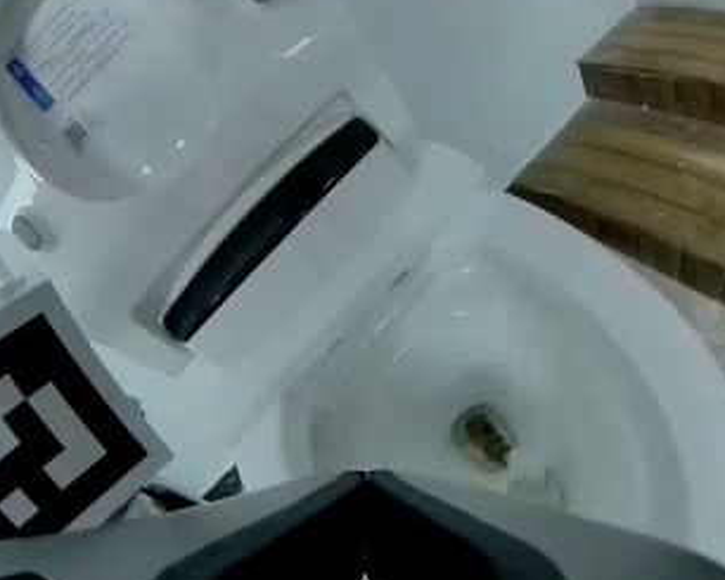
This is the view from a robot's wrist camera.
Q1. Checking: how far is the bowl at (640, 394) from my camera right now? Answer in cm.
A1. Around 19.4 cm.

Q2. Give the depth of the spot at (685, 230) relative to the camera. Answer in cm.
A2. Around 48.3 cm.

Q3. Depth reading at the spot at (413, 129)? Answer in cm.
A3. Around 36.5 cm.

Q4. is the spot at (283, 46) nearer to camera compared to the spot at (484, 185)
A4. Yes.

Q5. Guess how far the spot at (482, 171) is from the lens. Answer in cm.
A5. Around 36.1 cm.

